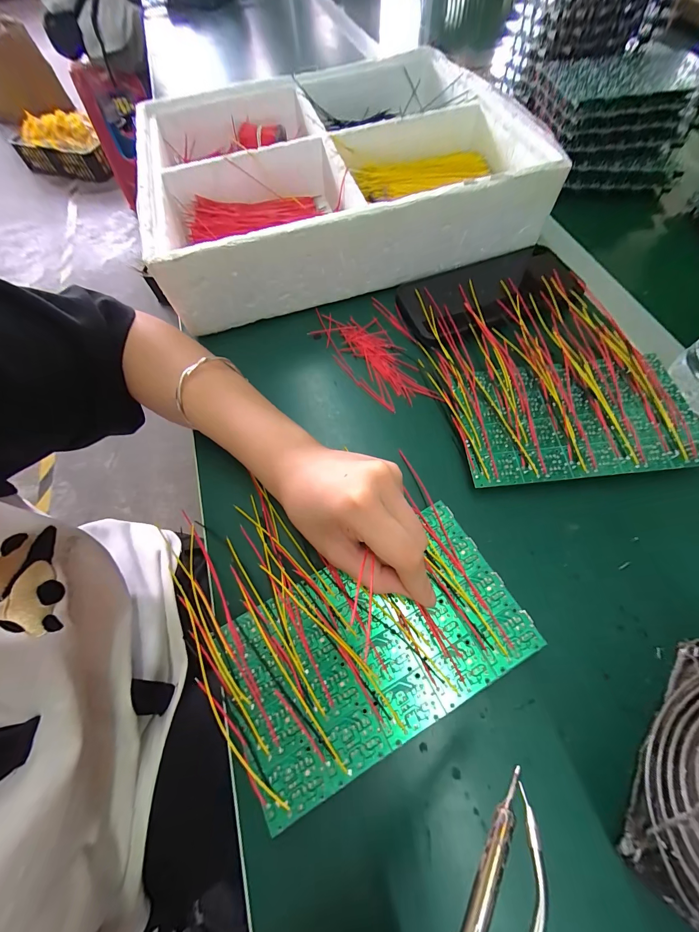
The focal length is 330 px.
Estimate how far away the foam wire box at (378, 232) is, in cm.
37.5
